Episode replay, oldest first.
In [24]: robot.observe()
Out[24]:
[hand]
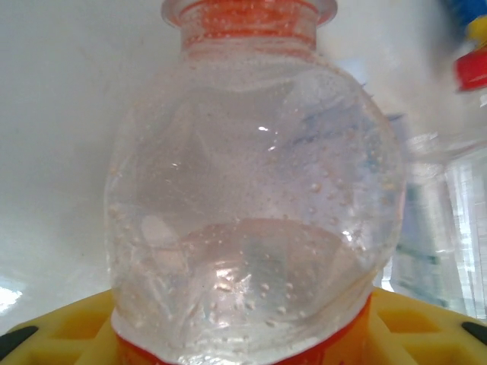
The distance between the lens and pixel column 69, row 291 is 123 mm.
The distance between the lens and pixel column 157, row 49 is 131 mm.
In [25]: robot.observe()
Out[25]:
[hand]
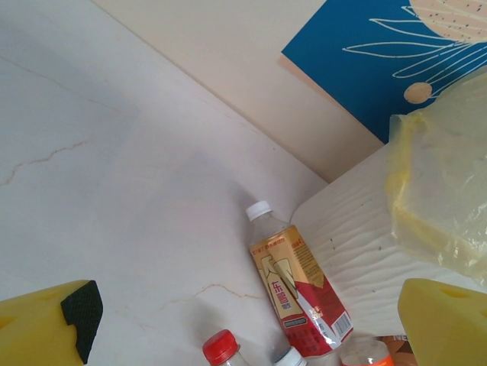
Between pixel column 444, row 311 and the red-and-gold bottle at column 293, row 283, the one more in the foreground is pixel column 444, row 311.
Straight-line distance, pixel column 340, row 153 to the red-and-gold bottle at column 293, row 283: 289 mm.
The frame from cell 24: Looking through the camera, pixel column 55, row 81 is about 117 mm away.
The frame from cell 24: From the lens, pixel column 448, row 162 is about 207 mm away.
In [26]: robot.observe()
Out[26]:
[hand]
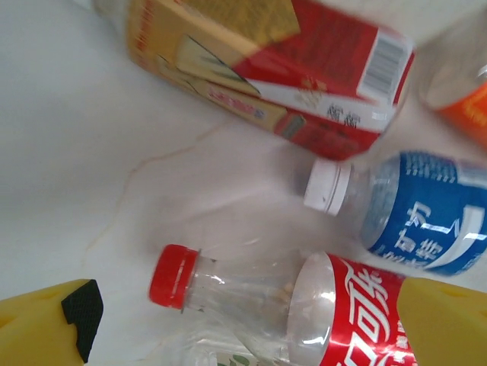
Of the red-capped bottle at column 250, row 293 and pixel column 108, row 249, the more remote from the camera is pixel column 108, row 249.
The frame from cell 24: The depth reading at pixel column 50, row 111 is 117 mm.
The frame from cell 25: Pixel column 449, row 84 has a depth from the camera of 414 mm.
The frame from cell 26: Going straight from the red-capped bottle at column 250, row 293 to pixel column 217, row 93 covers 103 mm.
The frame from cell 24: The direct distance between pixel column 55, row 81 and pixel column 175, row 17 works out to 58 mm.
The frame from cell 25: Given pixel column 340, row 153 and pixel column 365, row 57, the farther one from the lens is pixel column 340, row 153.
